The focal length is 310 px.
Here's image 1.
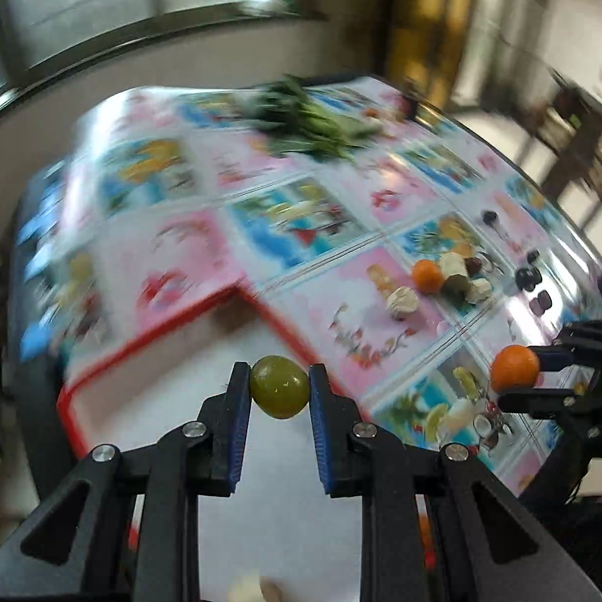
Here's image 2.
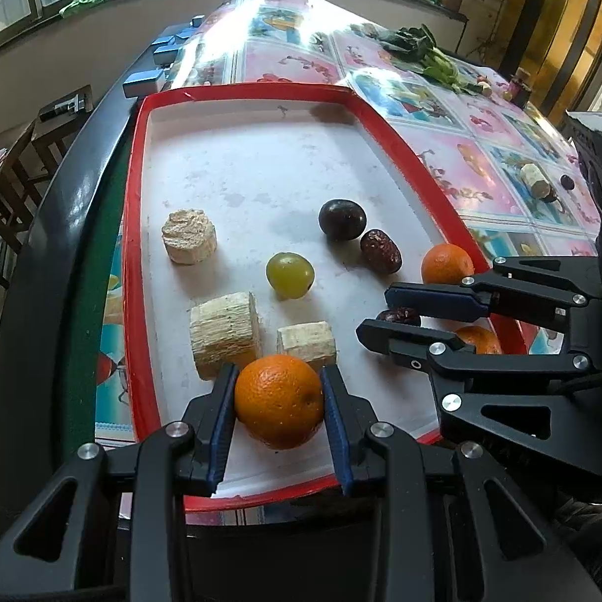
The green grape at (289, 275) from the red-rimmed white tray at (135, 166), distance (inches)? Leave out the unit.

5.1

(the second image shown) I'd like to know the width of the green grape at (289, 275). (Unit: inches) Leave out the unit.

0.9

